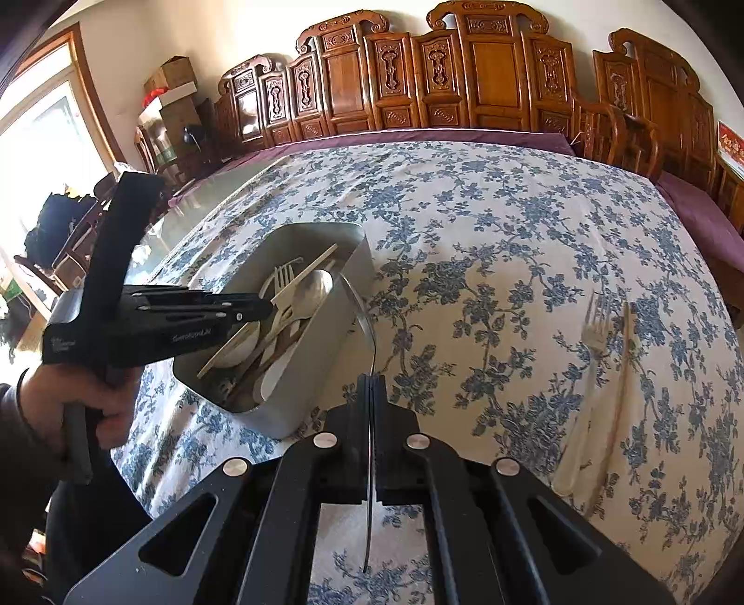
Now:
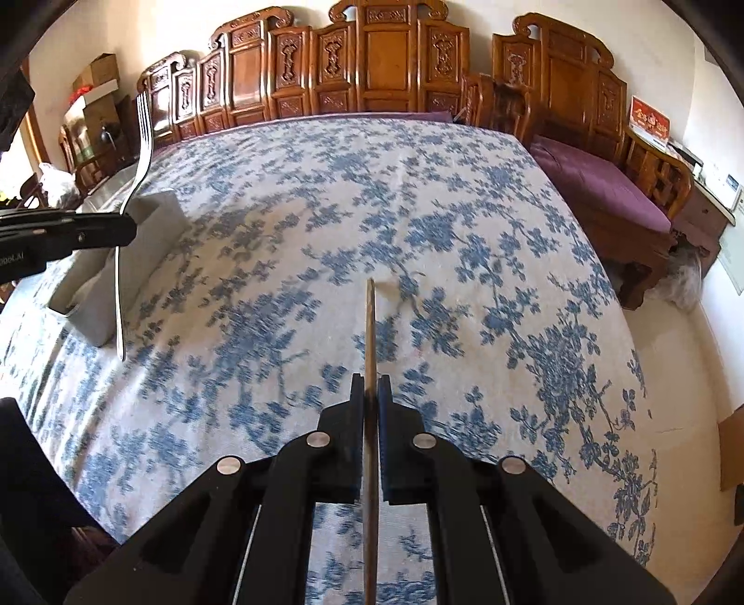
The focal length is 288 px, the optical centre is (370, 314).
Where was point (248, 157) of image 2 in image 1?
[407, 181]
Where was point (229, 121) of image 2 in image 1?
[328, 128]
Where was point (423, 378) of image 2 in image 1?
[660, 474]
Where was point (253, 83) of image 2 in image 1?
[353, 90]
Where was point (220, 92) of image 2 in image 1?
[316, 97]
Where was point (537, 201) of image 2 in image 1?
[697, 276]
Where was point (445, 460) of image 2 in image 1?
on the gripper
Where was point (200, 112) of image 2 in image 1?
[295, 117]
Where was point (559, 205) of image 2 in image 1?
[708, 278]
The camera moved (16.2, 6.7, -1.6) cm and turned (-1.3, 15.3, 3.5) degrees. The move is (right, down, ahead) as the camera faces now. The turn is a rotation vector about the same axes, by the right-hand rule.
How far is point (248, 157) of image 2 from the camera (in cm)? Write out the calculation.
In image 1: (407, 181)
Lens distortion: too large to triangulate
Depth ≈ 45.1 cm
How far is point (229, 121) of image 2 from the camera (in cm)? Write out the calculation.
In image 1: (328, 128)
Lens distortion: too large to triangulate
Depth ≈ 114.3 cm
